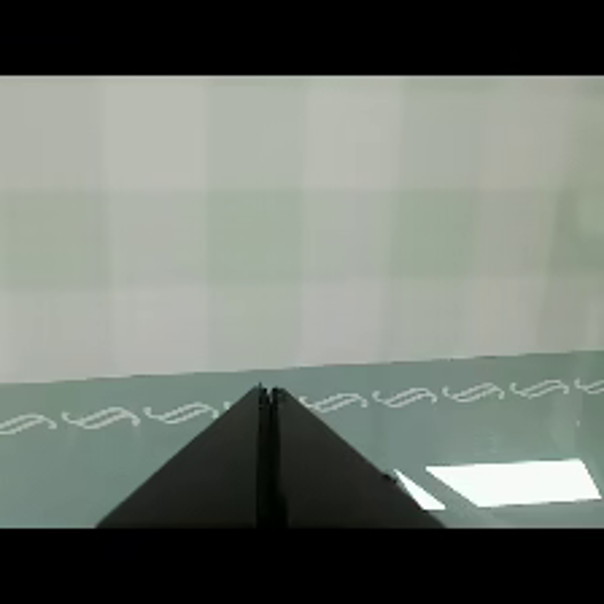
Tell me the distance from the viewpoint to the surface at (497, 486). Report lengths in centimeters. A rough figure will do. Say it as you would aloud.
thirty-four centimetres
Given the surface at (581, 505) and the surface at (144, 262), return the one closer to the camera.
the surface at (144, 262)
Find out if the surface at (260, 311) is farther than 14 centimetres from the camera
yes
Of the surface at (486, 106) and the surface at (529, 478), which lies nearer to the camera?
the surface at (486, 106)
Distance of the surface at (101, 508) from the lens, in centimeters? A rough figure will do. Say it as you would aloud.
thirty centimetres
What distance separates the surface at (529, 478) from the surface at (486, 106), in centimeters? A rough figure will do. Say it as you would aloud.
nineteen centimetres
